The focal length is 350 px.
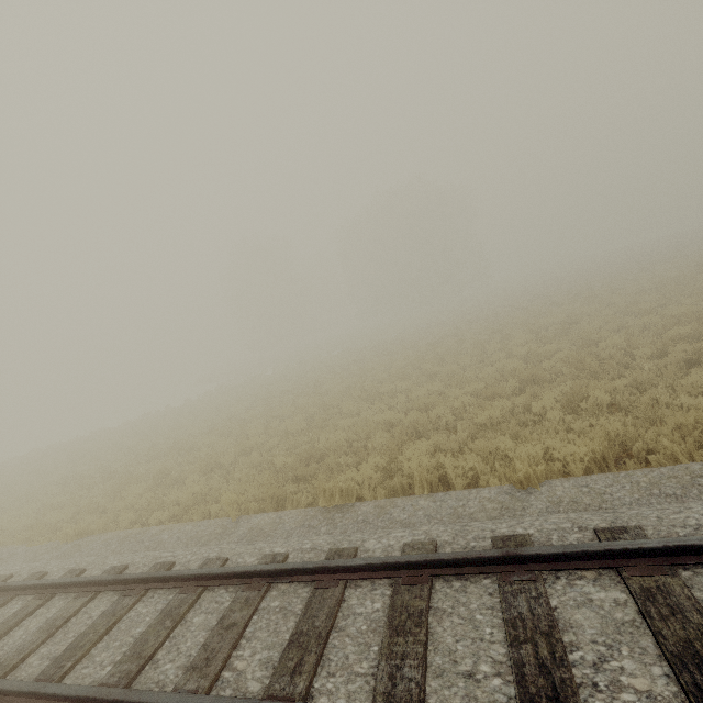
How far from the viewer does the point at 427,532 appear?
471cm

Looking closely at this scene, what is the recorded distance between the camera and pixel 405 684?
289 centimetres

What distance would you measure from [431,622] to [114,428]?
3057 centimetres

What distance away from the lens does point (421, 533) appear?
4723 mm

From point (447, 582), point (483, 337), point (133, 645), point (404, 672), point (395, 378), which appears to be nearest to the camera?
point (404, 672)

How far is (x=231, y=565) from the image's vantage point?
5.29 m

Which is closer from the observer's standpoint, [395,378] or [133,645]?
[133,645]

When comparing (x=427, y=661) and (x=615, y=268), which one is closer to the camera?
(x=427, y=661)

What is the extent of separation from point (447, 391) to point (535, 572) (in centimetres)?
827

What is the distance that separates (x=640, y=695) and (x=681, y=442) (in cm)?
428

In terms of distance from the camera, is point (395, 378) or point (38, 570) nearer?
point (38, 570)

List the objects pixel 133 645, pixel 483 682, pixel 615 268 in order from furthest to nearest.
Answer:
pixel 615 268 → pixel 133 645 → pixel 483 682

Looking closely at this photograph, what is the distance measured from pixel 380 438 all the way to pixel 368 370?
29.2 feet

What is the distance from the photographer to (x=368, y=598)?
12.9ft

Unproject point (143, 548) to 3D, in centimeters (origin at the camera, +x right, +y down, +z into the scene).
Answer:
(-410, 389, 693)

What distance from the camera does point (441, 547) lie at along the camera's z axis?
4.34 meters

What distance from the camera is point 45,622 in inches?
205

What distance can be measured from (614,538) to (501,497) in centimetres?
163
